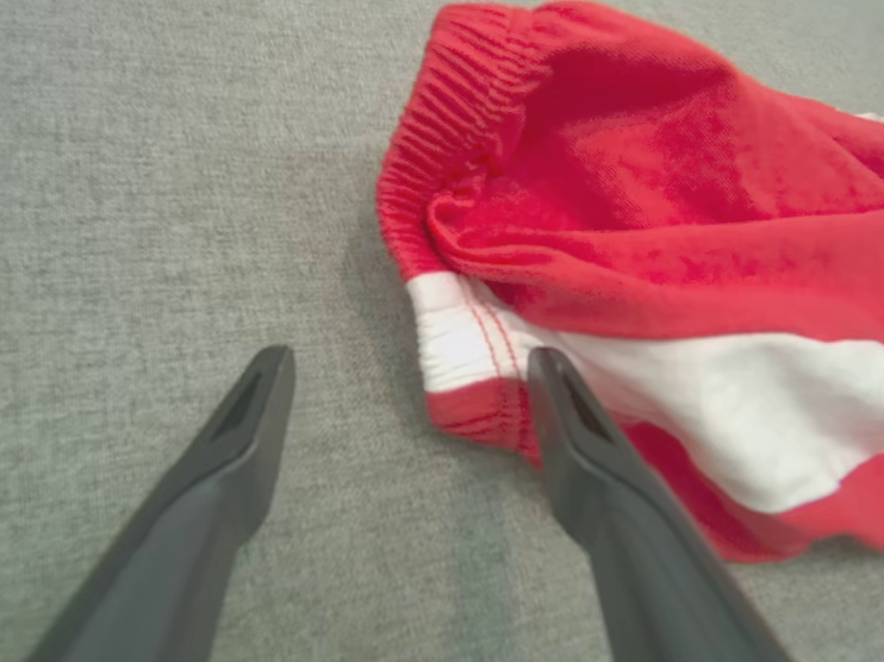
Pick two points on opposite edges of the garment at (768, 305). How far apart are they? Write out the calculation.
Real span ≈ 10.0 cm
Edge pixels: (765, 87), (772, 561)
Apparent span = √((772 - 765)² + (561 - 87)²) = 474 px
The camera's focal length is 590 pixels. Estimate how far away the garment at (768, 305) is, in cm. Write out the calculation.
Depth = focal length · real span / apparent span = 590 · 10.0 / 474 = 12.4 cm
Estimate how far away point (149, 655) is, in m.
0.060
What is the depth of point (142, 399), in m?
0.098
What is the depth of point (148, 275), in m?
0.108
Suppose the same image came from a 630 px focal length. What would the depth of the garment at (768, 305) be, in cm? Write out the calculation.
Depth = focal length · real span / apparent span = 630 · 10.0 / 474 = 13.3 cm
